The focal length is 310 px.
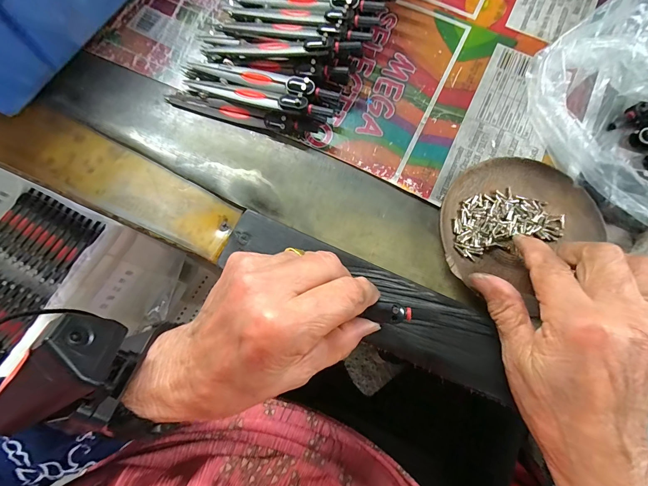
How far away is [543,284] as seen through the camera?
17.9cm

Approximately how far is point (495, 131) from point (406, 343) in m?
0.190

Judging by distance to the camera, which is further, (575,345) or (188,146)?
(188,146)

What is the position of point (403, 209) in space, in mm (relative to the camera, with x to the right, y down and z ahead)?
(61, -26, 243)

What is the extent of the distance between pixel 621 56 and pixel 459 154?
0.115 m

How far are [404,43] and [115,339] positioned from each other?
0.317 meters

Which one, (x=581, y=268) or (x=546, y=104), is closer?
(x=581, y=268)

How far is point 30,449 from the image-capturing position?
173mm

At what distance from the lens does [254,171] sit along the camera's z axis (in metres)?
0.245

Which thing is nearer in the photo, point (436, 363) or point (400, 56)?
point (436, 363)

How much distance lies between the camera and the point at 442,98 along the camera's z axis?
0.892ft

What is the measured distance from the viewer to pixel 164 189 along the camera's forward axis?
0.782ft

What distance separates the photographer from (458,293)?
0.741 ft

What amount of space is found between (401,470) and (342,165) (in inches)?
11.26

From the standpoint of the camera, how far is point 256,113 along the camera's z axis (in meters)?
0.250

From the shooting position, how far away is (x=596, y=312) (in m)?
0.157

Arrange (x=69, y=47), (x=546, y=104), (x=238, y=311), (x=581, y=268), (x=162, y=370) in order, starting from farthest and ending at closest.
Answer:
(x=69, y=47) → (x=546, y=104) → (x=581, y=268) → (x=162, y=370) → (x=238, y=311)

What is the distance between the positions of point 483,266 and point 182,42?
0.314 m

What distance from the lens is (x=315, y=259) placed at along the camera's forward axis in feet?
0.541

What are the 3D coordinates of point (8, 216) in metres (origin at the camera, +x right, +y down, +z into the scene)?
(-0.536, -0.046, 0.534)

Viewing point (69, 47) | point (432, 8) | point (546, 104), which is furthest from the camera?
point (432, 8)

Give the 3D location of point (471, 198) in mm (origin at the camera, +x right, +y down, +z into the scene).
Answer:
(111, -33, 236)

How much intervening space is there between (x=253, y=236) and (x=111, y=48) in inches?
8.72
